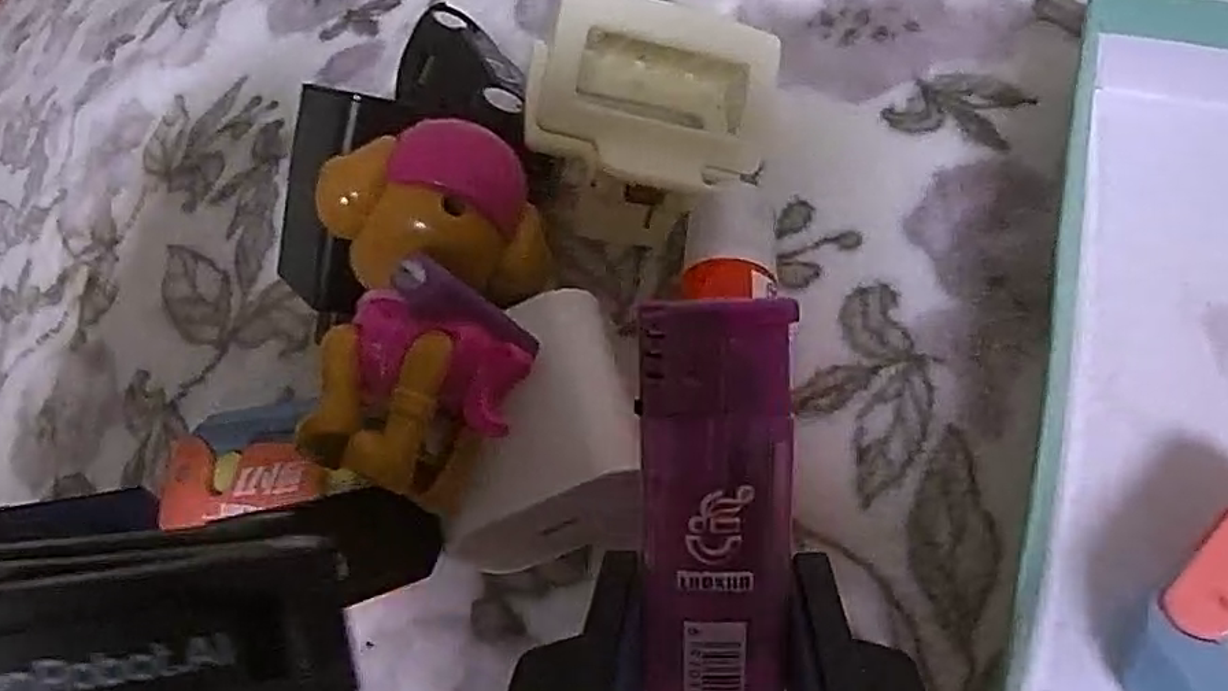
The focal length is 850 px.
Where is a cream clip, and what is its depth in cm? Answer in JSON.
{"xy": [650, 89], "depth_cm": 17.3}
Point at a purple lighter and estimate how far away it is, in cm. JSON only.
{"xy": [714, 555], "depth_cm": 10.5}
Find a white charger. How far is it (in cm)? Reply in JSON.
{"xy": [554, 459], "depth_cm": 14.4}
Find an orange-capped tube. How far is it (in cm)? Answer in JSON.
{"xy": [732, 268], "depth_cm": 15.9}
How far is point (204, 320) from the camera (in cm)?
22.4
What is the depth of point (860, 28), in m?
0.201
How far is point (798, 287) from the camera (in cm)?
17.5
